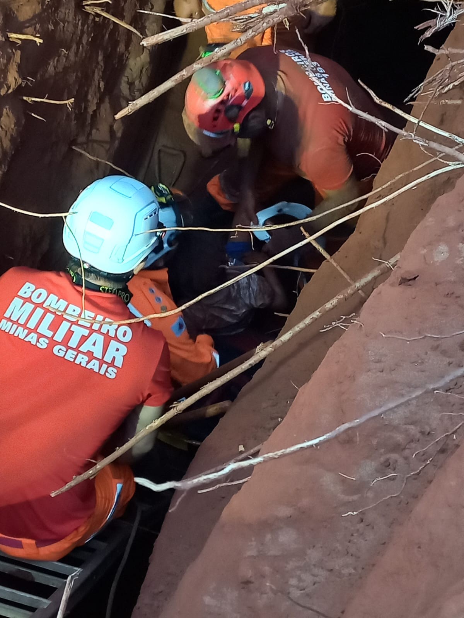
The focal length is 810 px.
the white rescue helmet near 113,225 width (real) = 0.24m
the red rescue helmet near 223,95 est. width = 0.25m
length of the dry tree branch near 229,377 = 0.94m
